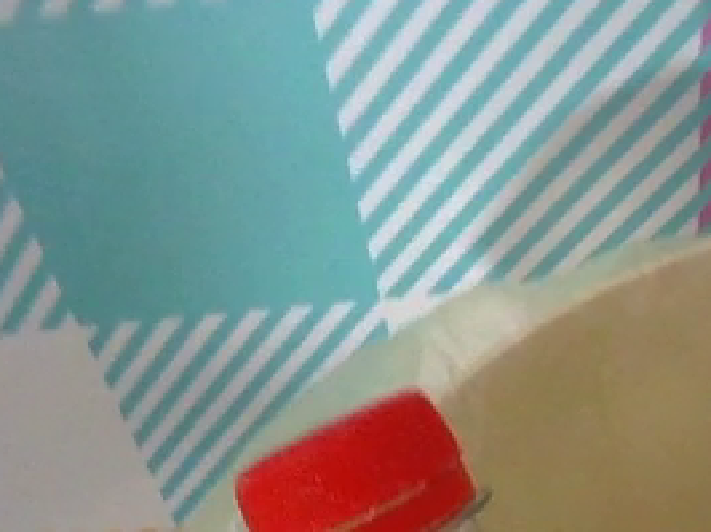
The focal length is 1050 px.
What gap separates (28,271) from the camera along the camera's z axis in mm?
301

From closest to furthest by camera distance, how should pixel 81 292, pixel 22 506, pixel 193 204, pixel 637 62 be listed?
pixel 637 62
pixel 193 204
pixel 81 292
pixel 22 506

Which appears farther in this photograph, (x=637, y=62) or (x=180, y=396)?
(x=180, y=396)

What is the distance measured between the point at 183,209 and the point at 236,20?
0.055 meters

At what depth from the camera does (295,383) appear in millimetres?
316

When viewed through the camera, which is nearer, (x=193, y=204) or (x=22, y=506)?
(x=193, y=204)

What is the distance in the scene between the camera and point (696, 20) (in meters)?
0.239

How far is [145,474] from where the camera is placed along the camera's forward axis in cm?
34.5

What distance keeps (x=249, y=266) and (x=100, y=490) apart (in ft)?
0.358

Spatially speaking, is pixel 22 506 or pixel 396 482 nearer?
pixel 396 482

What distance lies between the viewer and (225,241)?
0.289 metres

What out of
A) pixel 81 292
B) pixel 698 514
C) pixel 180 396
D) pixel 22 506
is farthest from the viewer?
pixel 22 506

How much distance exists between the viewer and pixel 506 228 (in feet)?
0.907

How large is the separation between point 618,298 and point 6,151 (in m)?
0.160

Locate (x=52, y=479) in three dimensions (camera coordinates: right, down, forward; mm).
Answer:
(-97, 70, 350)

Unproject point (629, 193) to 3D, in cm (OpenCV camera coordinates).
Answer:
(7.0, -1.9, 26.6)

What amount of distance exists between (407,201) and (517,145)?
3.2 centimetres

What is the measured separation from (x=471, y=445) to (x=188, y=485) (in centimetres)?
17.9

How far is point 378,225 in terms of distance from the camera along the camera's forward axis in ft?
0.921

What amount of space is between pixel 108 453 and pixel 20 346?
4.6 cm

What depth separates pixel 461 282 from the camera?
0.943 feet

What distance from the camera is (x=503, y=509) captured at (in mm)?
194

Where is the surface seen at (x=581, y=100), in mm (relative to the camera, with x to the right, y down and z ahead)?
(54, -39, 254)
